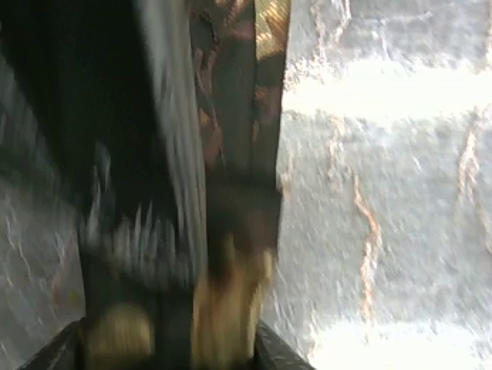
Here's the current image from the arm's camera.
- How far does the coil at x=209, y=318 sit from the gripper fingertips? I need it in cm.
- Roughly 2.5 cm.
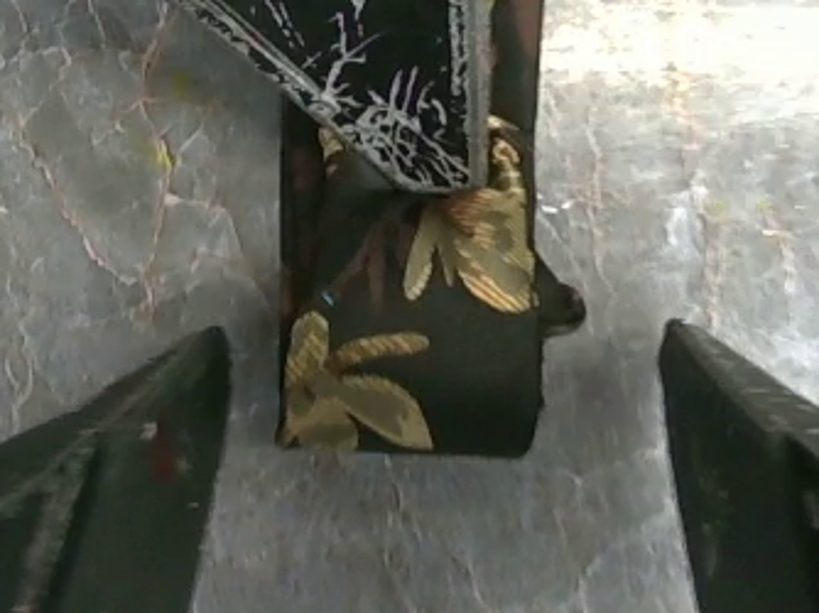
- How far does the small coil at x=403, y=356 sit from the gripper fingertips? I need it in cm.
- Roughly 1.6 cm.
